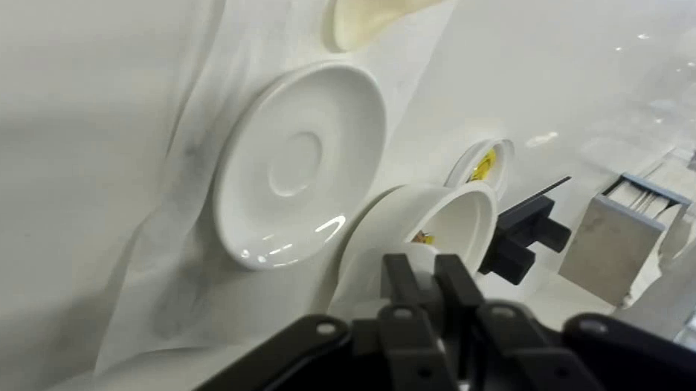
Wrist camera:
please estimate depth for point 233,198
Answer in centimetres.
Somewhere near 25.3 cm.
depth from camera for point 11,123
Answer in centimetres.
Around 17.8 cm.
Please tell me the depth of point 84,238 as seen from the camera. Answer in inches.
About 8.6 in.
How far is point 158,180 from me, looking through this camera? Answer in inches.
It's roughly 9.1 in from the lens.
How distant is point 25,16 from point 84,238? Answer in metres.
My estimate is 0.090 m.
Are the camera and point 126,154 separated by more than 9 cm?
Yes
